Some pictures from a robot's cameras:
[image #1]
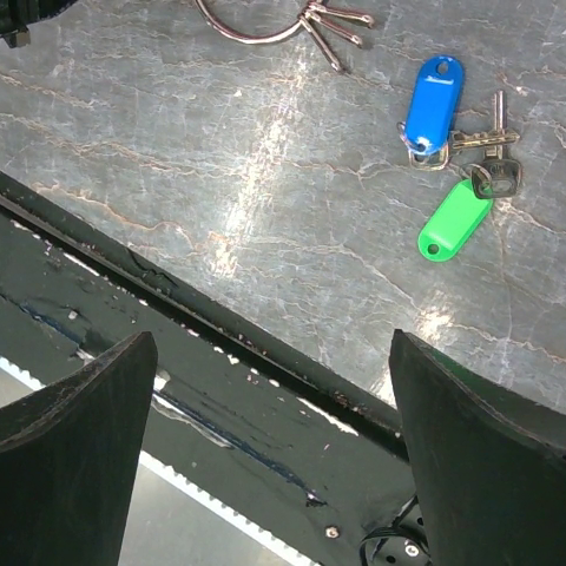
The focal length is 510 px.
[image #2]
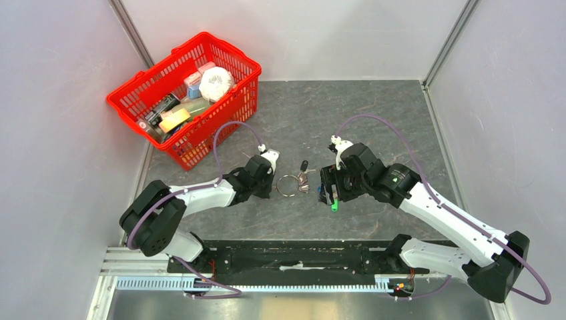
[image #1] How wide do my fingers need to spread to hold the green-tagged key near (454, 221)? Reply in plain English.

Maybe 0.9in.

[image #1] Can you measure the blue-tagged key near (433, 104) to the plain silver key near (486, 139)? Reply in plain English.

Just about 1.3in.

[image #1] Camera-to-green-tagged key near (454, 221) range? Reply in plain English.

The camera is 10.5in from the green-tagged key near (454, 221).

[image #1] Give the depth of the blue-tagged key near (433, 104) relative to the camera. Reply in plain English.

Depth: 10.0in.

